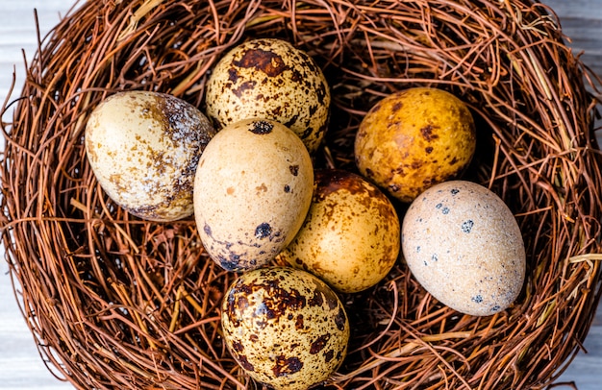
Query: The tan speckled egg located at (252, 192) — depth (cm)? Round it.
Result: 18 centimetres.
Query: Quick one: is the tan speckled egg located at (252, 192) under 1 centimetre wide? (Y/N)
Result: N.
